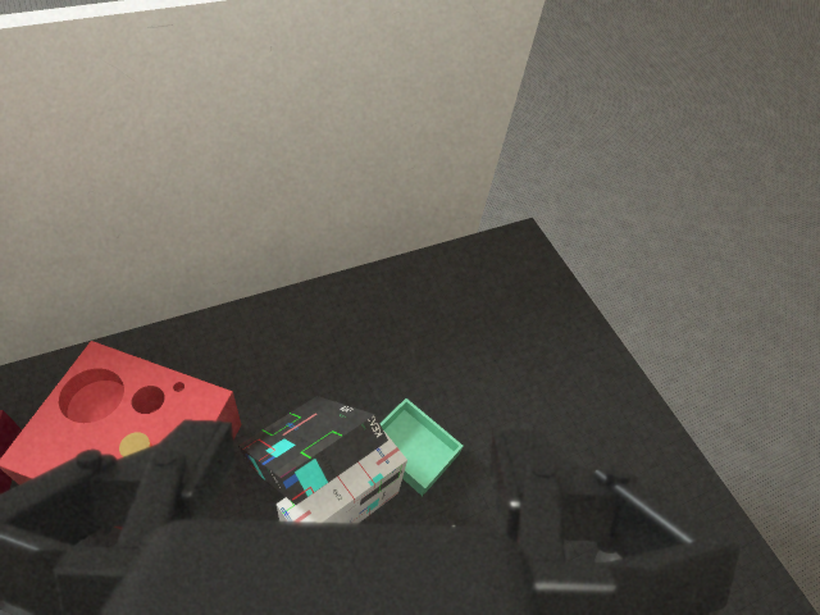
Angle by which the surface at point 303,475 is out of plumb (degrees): 51
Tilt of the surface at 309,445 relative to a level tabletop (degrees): 51
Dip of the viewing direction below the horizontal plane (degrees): 54
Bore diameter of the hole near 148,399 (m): 0.03
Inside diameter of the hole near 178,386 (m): 0.01
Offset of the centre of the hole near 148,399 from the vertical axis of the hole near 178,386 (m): 0.03
